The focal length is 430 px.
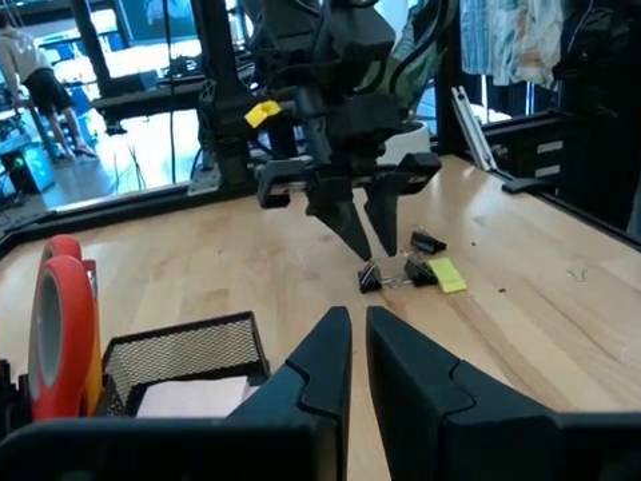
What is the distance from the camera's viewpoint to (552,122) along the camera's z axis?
720 millimetres

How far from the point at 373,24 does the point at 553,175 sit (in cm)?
55.4

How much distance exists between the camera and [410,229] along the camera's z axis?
19.33 inches

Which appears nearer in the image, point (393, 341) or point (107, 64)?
point (393, 341)

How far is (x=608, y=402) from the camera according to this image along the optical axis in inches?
9.76

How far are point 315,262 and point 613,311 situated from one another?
260mm

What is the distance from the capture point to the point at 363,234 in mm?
394

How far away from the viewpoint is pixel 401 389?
7.5cm

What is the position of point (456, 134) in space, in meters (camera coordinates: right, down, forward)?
(0.214, -0.168, 0.689)

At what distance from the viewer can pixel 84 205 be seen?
0.72 metres

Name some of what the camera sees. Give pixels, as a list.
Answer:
- yellow tag (263,114)

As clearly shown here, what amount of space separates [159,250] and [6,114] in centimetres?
420.8

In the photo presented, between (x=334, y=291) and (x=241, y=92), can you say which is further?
(x=241, y=92)

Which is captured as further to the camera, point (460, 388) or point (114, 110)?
point (114, 110)

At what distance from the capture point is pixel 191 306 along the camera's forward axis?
16.33 inches

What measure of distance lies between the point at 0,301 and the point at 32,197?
380.7 centimetres

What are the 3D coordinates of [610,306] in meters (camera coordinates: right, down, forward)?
(0.216, 0.049, 0.322)

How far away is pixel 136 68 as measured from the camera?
3.788 feet
